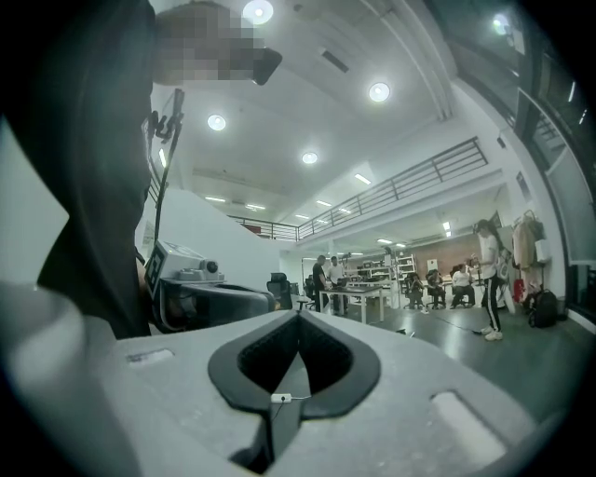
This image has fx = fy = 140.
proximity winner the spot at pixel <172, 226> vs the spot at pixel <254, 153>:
the spot at pixel <172, 226>
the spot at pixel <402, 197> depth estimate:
3.21 meters
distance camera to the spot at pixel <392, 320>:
2.28 meters
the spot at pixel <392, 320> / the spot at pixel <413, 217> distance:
2.54 meters
